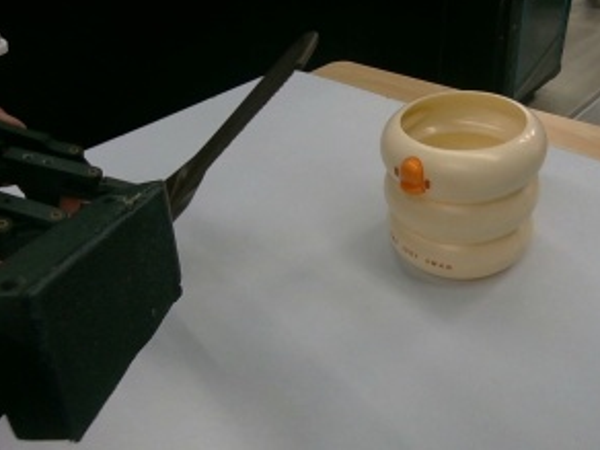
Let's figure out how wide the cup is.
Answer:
3.8 in
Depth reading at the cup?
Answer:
12.5 in
